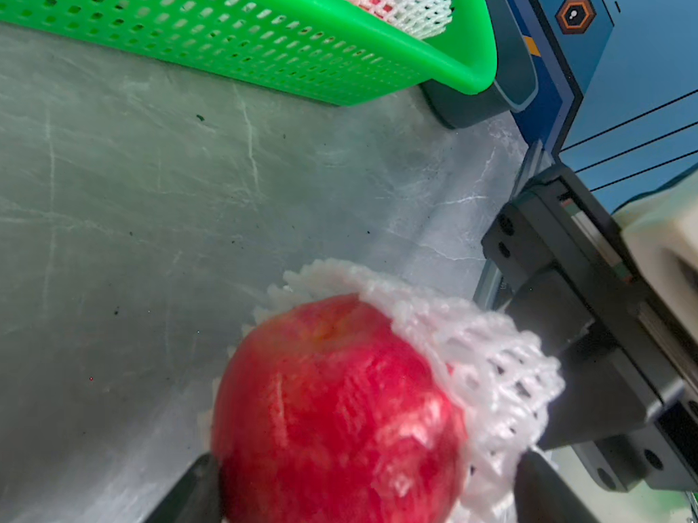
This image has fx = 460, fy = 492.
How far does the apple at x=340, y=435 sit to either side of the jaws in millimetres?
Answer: Left by 6 mm.
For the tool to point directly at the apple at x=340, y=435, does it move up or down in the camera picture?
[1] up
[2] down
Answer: 1
